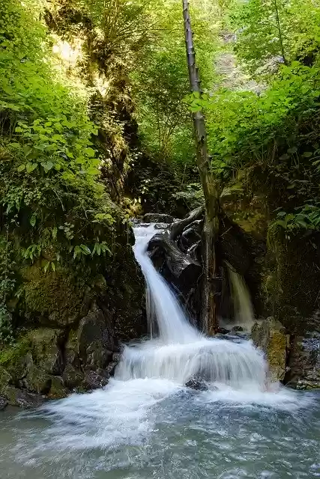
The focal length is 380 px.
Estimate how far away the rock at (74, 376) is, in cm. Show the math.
Edges: (79, 368), (67, 388)
True size ≈ 30.5 cm
Size in the image = √((79 − 67)² + (388 − 368)²) = 23 px
Distance = focal length × true size / size in the image = 380 × 30.5 / 23 = 503.9 cm
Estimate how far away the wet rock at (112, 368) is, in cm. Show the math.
Edges: (115, 361), (110, 376)
True size ≈ 22.7 cm
Size in the image = √((115 − 110)² + (376 − 361)²) = 16 px
Distance = focal length × true size / size in the image = 380 × 22.7 / 16 = 539.1 cm
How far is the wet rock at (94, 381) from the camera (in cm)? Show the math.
Edges: (84, 381), (108, 381)
True size ≈ 32.6 cm
Size in the image = 108 − 84 = 24 px
Distance = focal length × true size / size in the image = 380 × 32.6 / 24 = 516.2 cm
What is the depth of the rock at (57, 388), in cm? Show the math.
Edges: (57, 376), (57, 398)
True size ≈ 29.0 cm
Size in the image = 398 − 376 = 22 px
Distance = focal length × true size / size in the image = 380 × 29.0 / 22 = 500.9 cm
